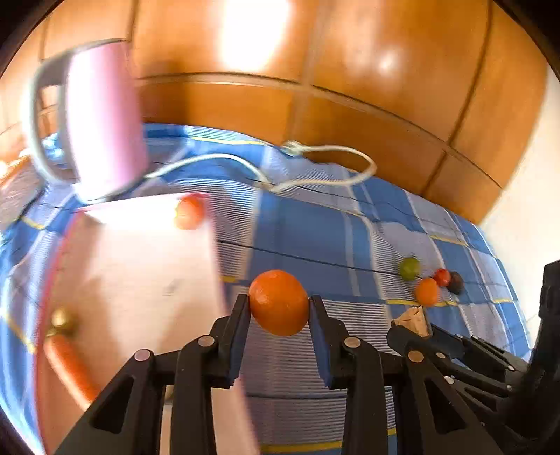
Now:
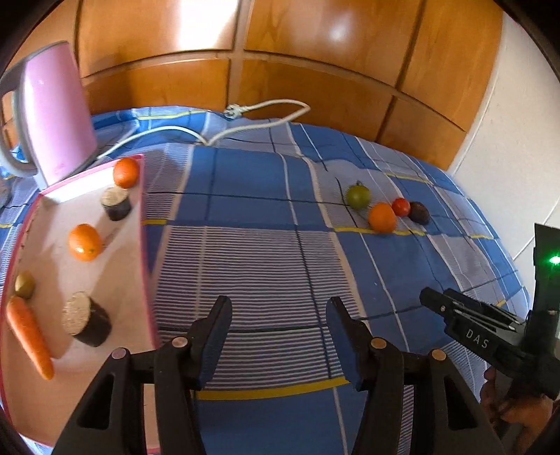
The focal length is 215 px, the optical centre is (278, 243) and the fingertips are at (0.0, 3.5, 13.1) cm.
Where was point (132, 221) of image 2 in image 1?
[200, 274]
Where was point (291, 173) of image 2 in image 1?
[351, 236]
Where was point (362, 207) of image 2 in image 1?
[411, 279]
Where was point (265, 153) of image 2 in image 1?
[328, 209]
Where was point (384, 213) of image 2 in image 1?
[431, 290]
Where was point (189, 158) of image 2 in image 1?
[253, 204]
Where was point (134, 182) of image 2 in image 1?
[198, 225]
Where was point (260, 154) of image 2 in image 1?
[324, 209]
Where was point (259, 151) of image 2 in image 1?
[322, 204]
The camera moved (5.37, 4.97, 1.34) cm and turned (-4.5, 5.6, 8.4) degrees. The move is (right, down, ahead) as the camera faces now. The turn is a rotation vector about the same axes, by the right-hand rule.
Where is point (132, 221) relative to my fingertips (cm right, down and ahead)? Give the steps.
Same point in image 1: (200, 274)
Lens distortion: too large to triangulate
Estimated depth ≈ 18.2 cm
Right of the camera ≈ -14.8 cm
Down from the camera ≈ -2.3 cm
From the fingertips = (right, down, depth) - fingertips = (-14.8, -2.3, 18.2) - (0.0, 3.5, 13.1) = (-14.8, -5.8, 5.1) cm
Between the fingers? no
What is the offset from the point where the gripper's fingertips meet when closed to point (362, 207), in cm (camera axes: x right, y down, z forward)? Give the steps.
Same point in image 1: (411, 279)
Lens distortion: too large to triangulate
Estimated depth ≈ 25.9 cm
Right of the camera ≈ 10.9 cm
Down from the camera ≈ -4.6 cm
From the fingertips = (right, down, depth) - fingertips = (10.9, -4.6, 25.9) - (0.0, 3.5, 13.1) = (10.9, -8.1, 12.8) cm
Between the fingers? no
